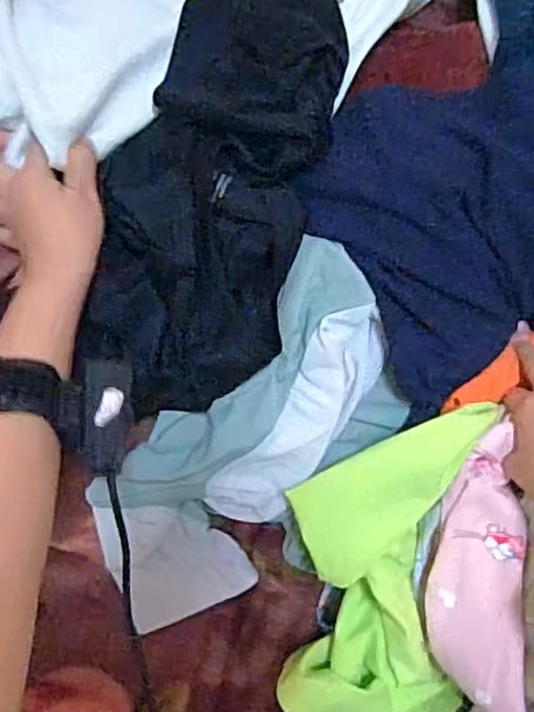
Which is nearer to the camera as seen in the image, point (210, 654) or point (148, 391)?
point (148, 391)

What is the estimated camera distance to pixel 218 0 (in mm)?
476

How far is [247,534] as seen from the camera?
1.832ft

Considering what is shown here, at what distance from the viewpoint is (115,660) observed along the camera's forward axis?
0.594 m

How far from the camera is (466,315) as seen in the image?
1.587 feet

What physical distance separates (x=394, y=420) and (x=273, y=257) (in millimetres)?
153

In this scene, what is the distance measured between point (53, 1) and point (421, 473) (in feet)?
1.434

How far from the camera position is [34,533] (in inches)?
13.46

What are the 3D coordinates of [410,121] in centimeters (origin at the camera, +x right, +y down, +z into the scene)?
(10.1, -16.6, 47.7)

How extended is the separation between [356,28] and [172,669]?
0.559 m

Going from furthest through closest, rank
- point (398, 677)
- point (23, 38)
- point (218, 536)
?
point (218, 536)
point (398, 677)
point (23, 38)

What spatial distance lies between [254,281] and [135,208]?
0.096m

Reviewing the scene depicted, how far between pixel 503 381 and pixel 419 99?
22.1 centimetres

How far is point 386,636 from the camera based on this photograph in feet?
1.651

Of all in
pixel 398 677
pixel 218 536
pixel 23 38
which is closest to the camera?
pixel 23 38

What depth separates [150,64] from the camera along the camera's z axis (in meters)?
0.475

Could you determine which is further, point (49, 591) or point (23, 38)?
point (49, 591)

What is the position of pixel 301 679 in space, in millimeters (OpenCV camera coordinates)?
(25, 244, 489)

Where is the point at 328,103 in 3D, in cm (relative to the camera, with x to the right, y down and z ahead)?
(4.2, -17.8, 47.2)

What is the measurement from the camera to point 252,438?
0.472 m

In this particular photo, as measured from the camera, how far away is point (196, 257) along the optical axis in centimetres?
45.6

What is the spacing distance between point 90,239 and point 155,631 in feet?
1.191

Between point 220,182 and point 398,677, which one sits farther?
point 398,677
